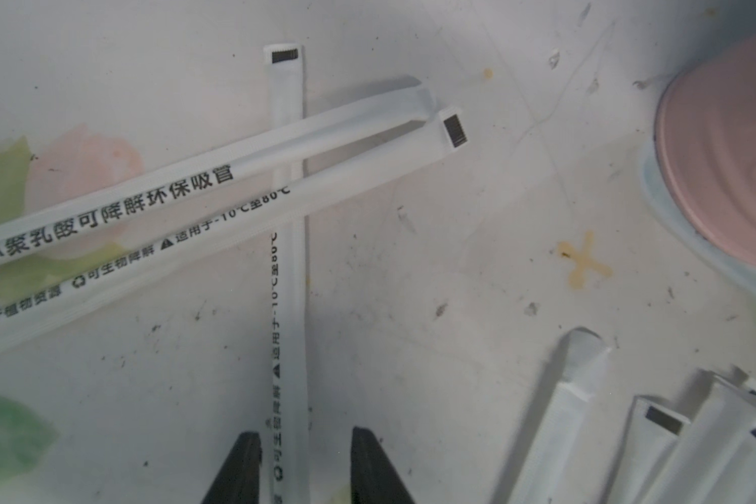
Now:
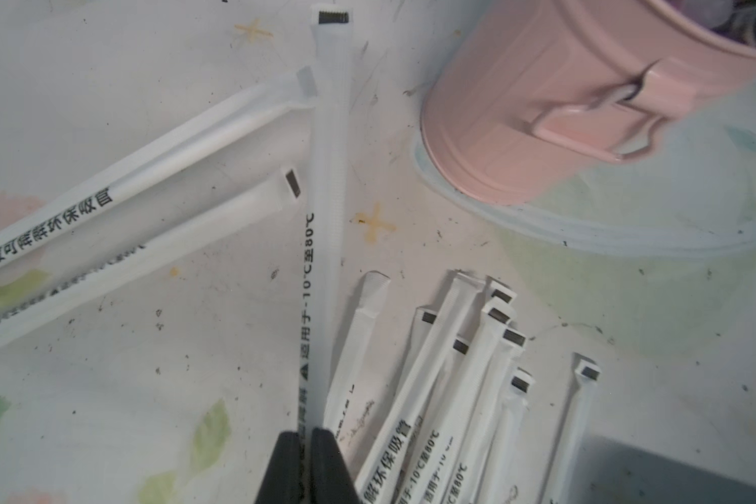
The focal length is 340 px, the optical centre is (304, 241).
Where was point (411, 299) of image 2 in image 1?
[626, 382]
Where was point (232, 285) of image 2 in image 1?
[382, 316]
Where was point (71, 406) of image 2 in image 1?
[142, 453]
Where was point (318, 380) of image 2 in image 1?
moved
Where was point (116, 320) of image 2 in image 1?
[217, 337]
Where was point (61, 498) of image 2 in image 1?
out of view
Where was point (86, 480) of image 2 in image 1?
out of view
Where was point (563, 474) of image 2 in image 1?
out of view
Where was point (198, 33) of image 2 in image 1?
out of view
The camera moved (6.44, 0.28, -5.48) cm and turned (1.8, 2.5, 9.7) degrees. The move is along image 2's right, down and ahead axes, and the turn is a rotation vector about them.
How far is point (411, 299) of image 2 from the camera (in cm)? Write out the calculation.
Same point in image 1: (626, 382)
Lens distortion: small, but non-square pixels can throw off triangulation
Depth by eye ~ 18.7 cm
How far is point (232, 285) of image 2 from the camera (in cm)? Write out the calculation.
Same point in image 1: (382, 316)
Lens distortion: small
With the camera's turn undone = (382, 316) rotated by (-1.8, -2.5, -9.7) degrees = (379, 313)
Parallax in x = 379 - 232 = 147 px
Pixels from centre = 379 - 304 = 75 px
Depth = (focal length * move right - pixels from centre * move ahead) / parallax = (340 * 6.44 - 75 * (-5.48)) / 147 = (2189.6 - (-411)) / 147 = 2600.6 / 147 = 17.7 cm
